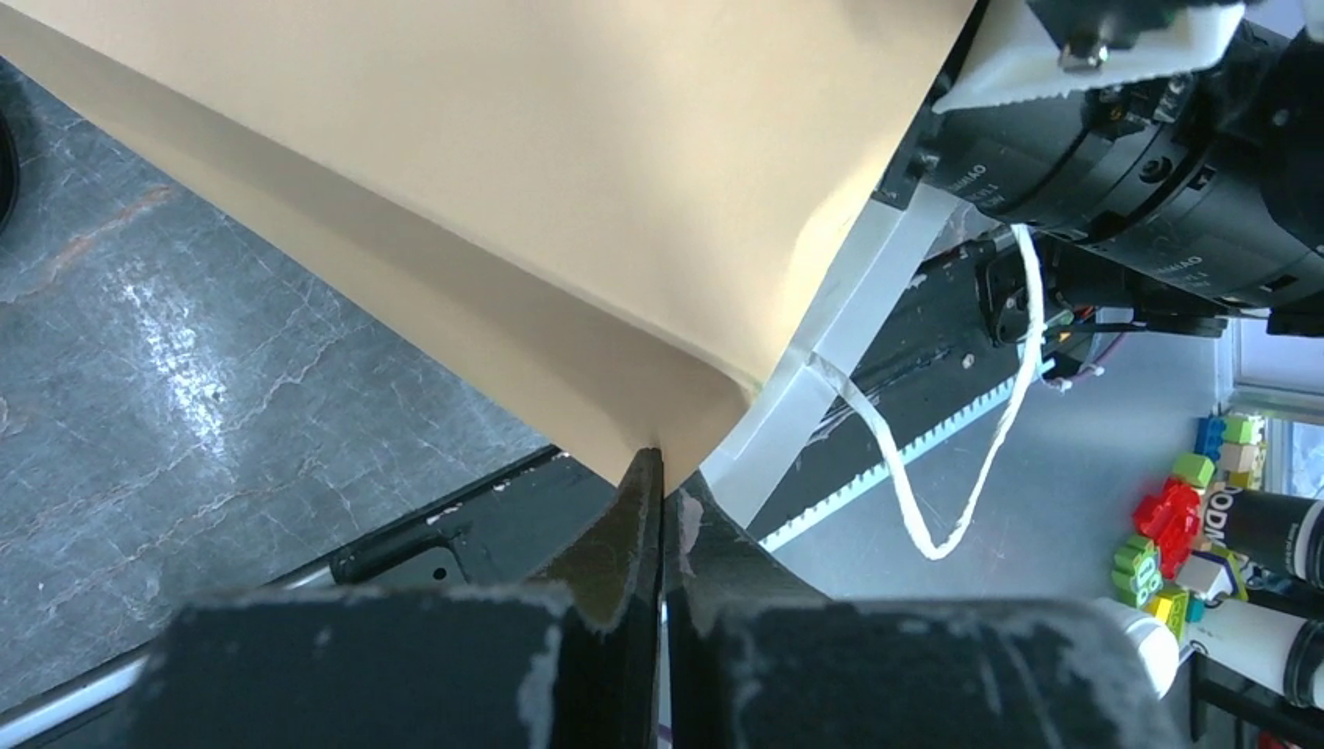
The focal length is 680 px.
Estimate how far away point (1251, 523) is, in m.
0.689
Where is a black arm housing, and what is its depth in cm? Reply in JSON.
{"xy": [1078, 188], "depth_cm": 15.2}
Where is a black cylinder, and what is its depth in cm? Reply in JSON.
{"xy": [1268, 534], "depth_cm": 67.5}
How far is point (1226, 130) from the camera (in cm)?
13.5
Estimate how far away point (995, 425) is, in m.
0.539
